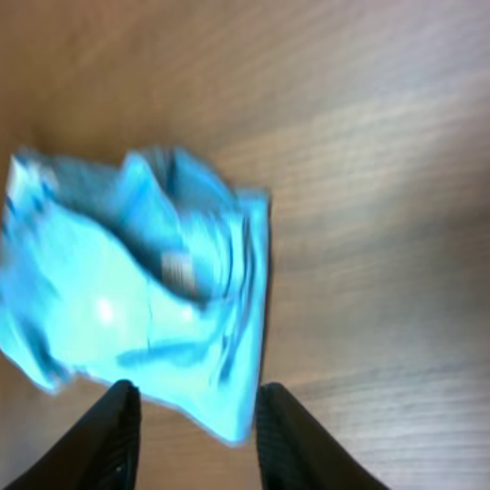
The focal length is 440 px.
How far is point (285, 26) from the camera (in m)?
0.263
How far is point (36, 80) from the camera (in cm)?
36.0
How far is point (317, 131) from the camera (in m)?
0.268
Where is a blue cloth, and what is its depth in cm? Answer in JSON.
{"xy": [123, 290], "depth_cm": 30.0}
